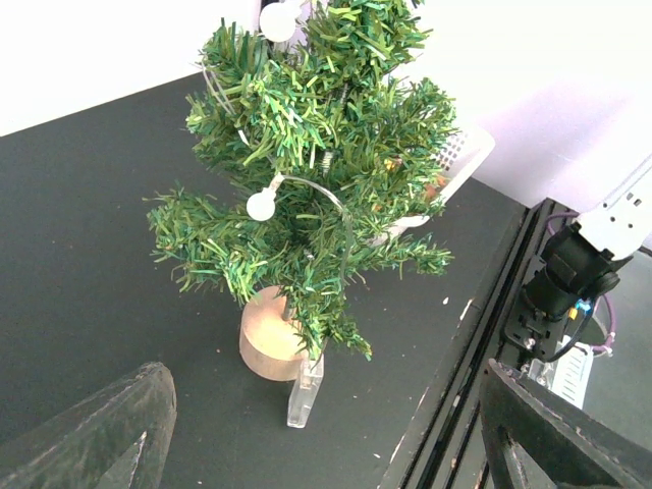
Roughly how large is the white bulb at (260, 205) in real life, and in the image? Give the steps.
Physical size ≈ 1.6 cm
Opposite edges: (260, 192), (260, 220)
Size in the image = 220 - 192 = 28 px
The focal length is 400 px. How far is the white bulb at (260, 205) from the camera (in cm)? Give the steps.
Depth = focal length · physical size / size in the image = 400 · 1.6 / 28 = 22.9 cm
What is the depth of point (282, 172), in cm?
21.8
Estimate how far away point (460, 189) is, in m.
0.759
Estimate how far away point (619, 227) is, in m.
0.444
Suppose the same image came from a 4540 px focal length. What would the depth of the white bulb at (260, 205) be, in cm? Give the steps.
Depth = focal length · physical size / size in the image = 4540 · 1.6 / 28 = 259.4 cm
